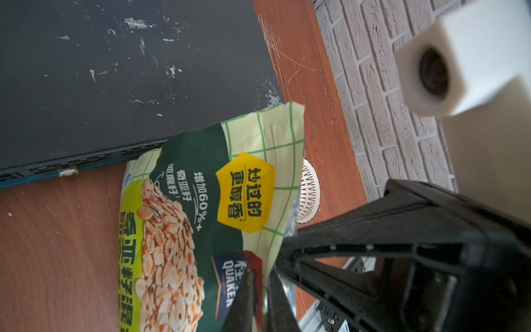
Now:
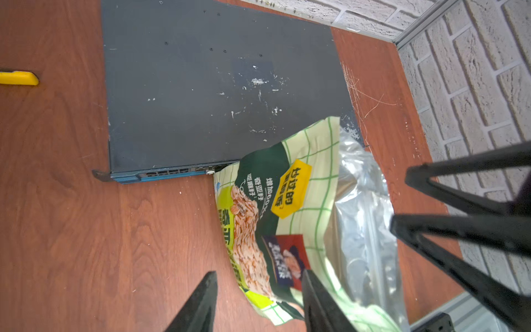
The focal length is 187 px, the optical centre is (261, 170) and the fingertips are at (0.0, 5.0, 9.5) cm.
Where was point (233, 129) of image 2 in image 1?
[99, 98]
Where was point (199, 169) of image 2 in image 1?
[44, 170]
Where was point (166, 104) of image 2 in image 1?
out of view
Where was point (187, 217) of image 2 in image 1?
[35, 251]
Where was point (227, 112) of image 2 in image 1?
[81, 70]
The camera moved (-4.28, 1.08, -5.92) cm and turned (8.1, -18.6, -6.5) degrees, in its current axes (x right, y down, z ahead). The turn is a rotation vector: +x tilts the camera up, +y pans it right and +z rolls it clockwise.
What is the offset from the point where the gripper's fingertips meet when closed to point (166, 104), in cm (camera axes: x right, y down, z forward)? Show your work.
In image 1: out of view, so can't triangulate
Estimated depth ≈ 26.8 cm
Right of the camera ≈ -13.6 cm
Down from the camera ≈ -8.9 cm
Offset = (right, down, depth) − fingertips = (-13.6, -8.9, 26.8) − (0.0, 5.0, 9.5) = (-13.6, -13.9, 17.3) cm
If I closed now, would that point be between the fingertips? no
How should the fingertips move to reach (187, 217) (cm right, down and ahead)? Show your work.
In image 1: (35, 251)
Lens distortion: small
With the camera's turn undone = (35, 251) rotated by (-8.1, 18.6, 6.5) degrees = (131, 240)
Disparity in x = 131 − 187 = -56 px
Pixels from centre = 131 − 261 = -130 px
Depth = (focal length × move right − pixels from centre × move ahead) ÷ disparity = (187 × (-4.28) − (-130) × (-5.92)) ÷ (-56) = (-800.36 − 769.6) ÷ (-56) = -1569.96 ÷ (-56) = 28.0 cm
Right of the camera ≈ -11.1 cm
Down from the camera ≈ 6.6 cm
Offset = (right, down, depth) − fingertips = (-11.1, 6.6, 28.0) − (0.0, 5.0, 9.5) = (-11.1, 1.6, 18.5) cm
If I closed now, would that point be between the fingertips? no
